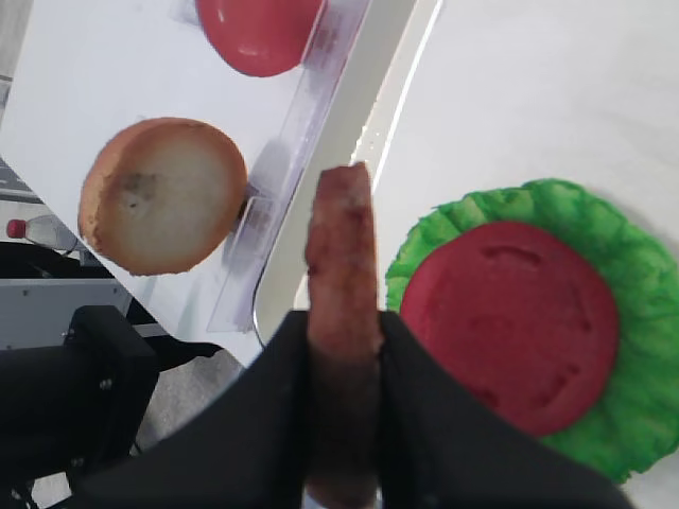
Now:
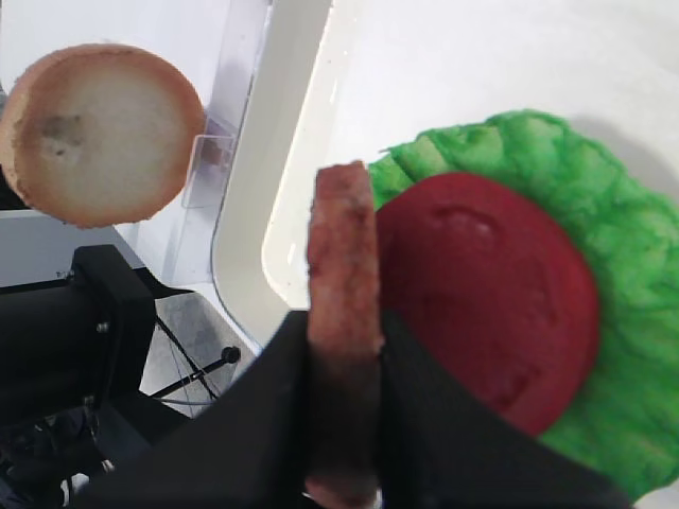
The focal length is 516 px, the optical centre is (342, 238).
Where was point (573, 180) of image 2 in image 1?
[589, 228]
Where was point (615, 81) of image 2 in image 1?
[608, 164]
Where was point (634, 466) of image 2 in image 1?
[648, 439]
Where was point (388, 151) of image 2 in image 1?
[438, 207]
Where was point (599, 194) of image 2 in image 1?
[609, 237]
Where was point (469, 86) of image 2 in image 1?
[494, 165]
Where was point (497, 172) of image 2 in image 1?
[531, 222]
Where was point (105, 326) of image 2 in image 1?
[109, 382]
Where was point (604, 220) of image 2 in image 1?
[612, 256]
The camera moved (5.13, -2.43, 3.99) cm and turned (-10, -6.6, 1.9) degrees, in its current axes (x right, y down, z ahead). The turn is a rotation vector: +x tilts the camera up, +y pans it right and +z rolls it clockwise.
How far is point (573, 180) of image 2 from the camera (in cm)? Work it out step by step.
Same point in image 1: (589, 228)
Lens distortion: small
With the camera's turn undone = (589, 228) rotated by (10, 6.6, -1.9) degrees = (671, 123)
Parallax in x = 671 - 573 = 98 px
Pixels from centre = 671 - 342 = 329 px
Depth = (focal length * move right - pixels from centre * move ahead) / parallax = (516 * 5.13 - 329 * 3.99) / 98 = (2647.08 - 1312.71) / 98 = 1334.37 / 98 = 13.6 cm
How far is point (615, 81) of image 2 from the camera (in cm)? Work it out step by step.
Same point in image 1: (608, 164)
Lens distortion: small
With the camera's turn undone = (608, 164) rotated by (10, 6.6, -1.9) degrees = (698, 48)
Parallax in x = 698 - 615 = 83 px
Pixels from centre = 698 - 342 = 356 px
Depth = (focal length * move right - pixels from centre * move ahead) / parallax = (516 * 5.13 - 356 * 3.99) / 83 = (2647.08 - 1420.44) / 83 = 1226.64 / 83 = 14.8 cm
